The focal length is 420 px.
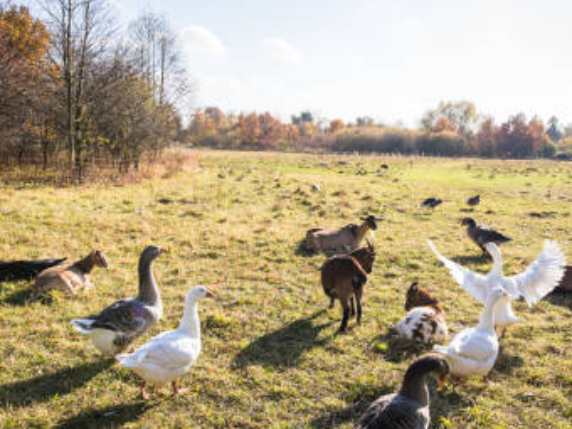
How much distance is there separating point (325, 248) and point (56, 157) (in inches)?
853

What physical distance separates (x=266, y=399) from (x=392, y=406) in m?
2.03

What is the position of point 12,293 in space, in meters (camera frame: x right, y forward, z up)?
(-5.27, 8.45, -1.49)

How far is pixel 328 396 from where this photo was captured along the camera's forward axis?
5738mm

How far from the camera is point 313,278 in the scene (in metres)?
10.1

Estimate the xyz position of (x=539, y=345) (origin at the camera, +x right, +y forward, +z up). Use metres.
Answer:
(4.28, 7.08, -2.19)

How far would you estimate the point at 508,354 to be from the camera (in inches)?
270

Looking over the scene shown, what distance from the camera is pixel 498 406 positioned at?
18.2ft

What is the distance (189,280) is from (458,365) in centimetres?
599

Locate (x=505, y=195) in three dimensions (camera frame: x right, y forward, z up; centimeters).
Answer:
(1390, 2588, 123)

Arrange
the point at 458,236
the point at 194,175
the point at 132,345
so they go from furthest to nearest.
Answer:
the point at 194,175 > the point at 458,236 > the point at 132,345

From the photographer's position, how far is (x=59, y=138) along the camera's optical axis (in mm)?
25220

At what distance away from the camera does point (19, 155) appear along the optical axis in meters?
27.9

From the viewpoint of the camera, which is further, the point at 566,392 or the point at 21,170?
the point at 21,170

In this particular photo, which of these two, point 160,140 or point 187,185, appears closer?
point 187,185

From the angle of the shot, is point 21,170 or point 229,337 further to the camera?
point 21,170

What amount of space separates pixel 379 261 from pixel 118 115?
21.6 m

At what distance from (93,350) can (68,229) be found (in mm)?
7152

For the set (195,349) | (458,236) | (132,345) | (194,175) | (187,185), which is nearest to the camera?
(195,349)

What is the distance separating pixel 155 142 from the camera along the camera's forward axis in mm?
31264

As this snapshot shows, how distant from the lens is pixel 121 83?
85.0 ft

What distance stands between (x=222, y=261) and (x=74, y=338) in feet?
14.5

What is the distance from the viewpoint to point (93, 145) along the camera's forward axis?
26592 mm
